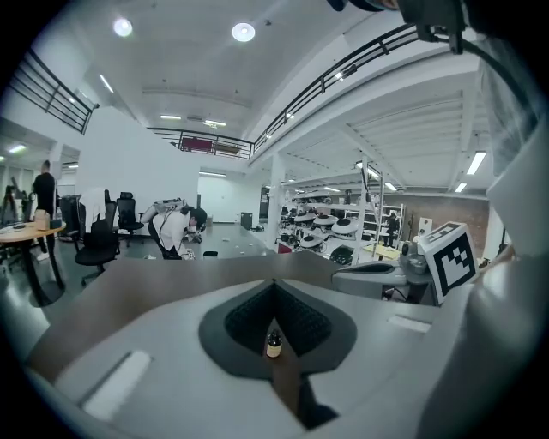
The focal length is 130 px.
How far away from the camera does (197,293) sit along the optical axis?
1.171 ft

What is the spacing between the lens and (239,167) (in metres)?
4.830

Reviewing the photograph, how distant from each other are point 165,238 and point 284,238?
206.2 centimetres

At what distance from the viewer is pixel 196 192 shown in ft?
9.975

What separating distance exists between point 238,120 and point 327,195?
7.203m

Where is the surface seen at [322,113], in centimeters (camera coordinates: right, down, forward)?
(72.0, -153.6, 156.5)

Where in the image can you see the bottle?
(273,344)

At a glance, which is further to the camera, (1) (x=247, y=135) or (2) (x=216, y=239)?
(1) (x=247, y=135)

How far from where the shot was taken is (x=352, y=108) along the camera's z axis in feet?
3.776

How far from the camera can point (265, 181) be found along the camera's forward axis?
231.86 inches

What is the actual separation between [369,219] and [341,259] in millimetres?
5420

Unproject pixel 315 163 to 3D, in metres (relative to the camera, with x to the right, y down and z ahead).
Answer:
(1.348, -1.730, 3.934)

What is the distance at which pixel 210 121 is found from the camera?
5.717 m

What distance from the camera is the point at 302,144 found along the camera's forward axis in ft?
7.895

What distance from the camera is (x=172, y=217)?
49.62 inches

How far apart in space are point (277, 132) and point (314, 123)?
1152 millimetres

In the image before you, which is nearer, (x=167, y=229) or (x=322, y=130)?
(x=167, y=229)

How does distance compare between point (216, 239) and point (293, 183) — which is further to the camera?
point (216, 239)
